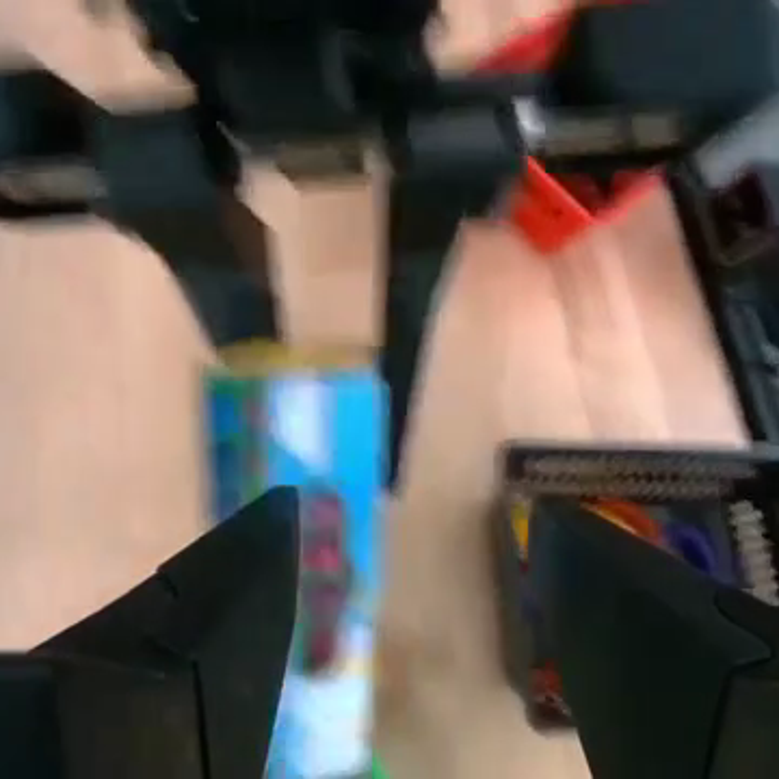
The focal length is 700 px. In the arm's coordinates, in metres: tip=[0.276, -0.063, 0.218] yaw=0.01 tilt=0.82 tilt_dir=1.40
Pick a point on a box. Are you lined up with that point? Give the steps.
Box: at (297, 401)
Going straight down, the gripper lands at: (275, 664)
Gap right in the picture ≈ -0.016 m (as if seen from straight overhead; perspective puts the point's pixel right of the landing spot)
Gap up in the picture ≈ 0.030 m
Picture right, in the arm's axes = (cos(yaw), sin(yaw)) = (cos(0.01), sin(0.01)) = (1.000, 0.010)
Picture up, in the arm's axes = (-sin(yaw), cos(yaw)) = (-0.010, 1.000)
Move = gap right × picture right + gap up × picture up = -0.016 × (1.000, 0.010) + 0.030 × (-0.010, 1.000) = (-0.016, 0.030) m
Goal = tip + move = (0.276, -0.063) + (-0.016, 0.030) = (0.260, -0.033) m
Length of the move = √((-0.016)² + 0.030²) = 0.034 m
Lined up (within 0.02 m)? 0.034 ≥ 0.02, so no
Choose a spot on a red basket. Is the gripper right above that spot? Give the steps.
Red basket: at (561, 206)
Going straight down, the gripper lands at: (275, 664)
Gap right in the picture ≈ 0.139 m
Gap up in the picture ≈ 0.230 m
Picture right, in the arm's axes = (cos(yaw), sin(yaw)) = (cos(0.01), sin(0.01)) = (1.000, 0.010)
Picture up, in the arm's axes = (-sin(yaw), cos(yaw)) = (-0.010, 1.000)
Move = gap right × picture right + gap up × picture up = 0.139 × (1.000, 0.010) + 0.230 × (-0.010, 1.000) = (0.137, 0.231) m
Goal = tip + move = (0.276, -0.063) + (0.137, 0.231) = (0.413, 0.168) m
Length of the move = √(0.137² + 0.231²) = 0.269 m
Lined up (within 0.02 m)? 0.269 ≥ 0.02, so no
